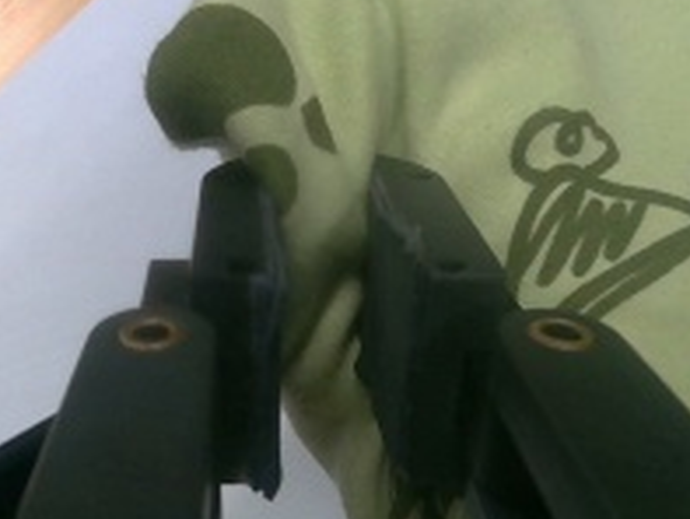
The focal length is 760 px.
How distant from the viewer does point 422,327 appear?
0.087m

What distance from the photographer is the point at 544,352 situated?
0.261 ft

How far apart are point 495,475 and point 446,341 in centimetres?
1.5

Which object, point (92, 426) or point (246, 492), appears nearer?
point (92, 426)

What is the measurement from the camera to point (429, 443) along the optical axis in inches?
3.60

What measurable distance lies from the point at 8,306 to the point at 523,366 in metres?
0.214

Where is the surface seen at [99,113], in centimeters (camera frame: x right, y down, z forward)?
(-9.2, -5.4, 27.8)

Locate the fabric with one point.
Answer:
(639, 152)

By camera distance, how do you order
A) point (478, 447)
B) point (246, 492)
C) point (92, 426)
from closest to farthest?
point (92, 426), point (478, 447), point (246, 492)

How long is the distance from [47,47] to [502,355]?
268 mm

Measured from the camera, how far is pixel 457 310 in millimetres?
87

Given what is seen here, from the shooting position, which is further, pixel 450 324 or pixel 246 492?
pixel 246 492

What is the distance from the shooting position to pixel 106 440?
0.208ft

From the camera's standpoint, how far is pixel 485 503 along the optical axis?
0.084 metres

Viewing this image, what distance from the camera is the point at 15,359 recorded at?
238mm

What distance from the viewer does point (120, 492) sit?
0.190 feet

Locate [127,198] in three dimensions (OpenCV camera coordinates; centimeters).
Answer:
(-7.7, -2.2, 26.3)

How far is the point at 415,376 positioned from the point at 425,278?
0.012 m
